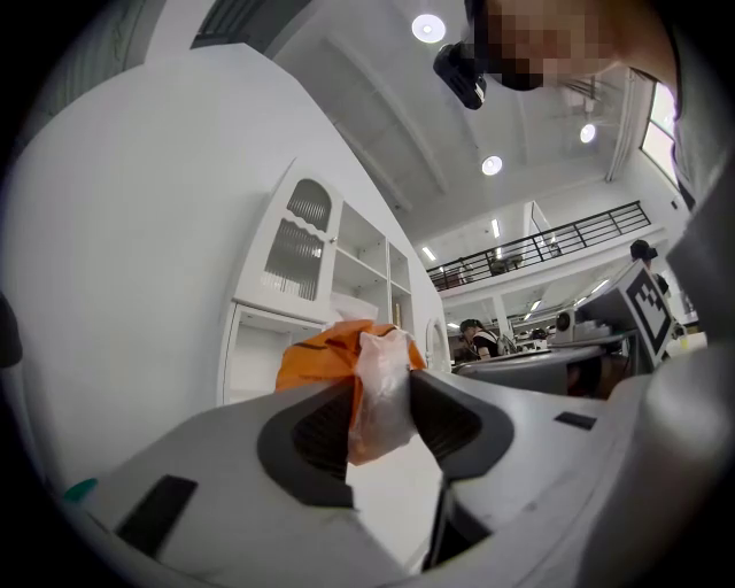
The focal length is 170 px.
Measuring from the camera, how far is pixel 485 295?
340.2 cm

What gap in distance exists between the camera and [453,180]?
11.602 feet

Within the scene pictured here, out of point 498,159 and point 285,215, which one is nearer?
point 285,215

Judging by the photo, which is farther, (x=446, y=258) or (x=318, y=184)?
(x=446, y=258)

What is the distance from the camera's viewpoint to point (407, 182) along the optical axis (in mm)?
3735

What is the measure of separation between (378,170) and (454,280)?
10.575 ft

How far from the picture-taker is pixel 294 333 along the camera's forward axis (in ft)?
2.12

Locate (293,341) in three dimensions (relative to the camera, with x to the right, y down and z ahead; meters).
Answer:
(-0.326, 0.202, 0.648)

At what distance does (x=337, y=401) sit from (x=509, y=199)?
517.7cm

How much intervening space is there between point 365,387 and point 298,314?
0.44 m

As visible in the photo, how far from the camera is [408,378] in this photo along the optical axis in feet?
0.35

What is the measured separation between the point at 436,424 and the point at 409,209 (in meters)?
4.98

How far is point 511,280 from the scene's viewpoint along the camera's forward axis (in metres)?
3.07

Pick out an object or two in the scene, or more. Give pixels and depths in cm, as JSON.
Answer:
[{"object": "orange pack", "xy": [327, 355], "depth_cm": 11.3}]

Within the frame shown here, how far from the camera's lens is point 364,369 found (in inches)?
4.08

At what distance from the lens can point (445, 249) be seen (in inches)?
187.05

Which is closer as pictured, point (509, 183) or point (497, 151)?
point (497, 151)

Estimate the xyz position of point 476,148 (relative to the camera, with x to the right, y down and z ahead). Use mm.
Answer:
(2232, -3148, 2824)
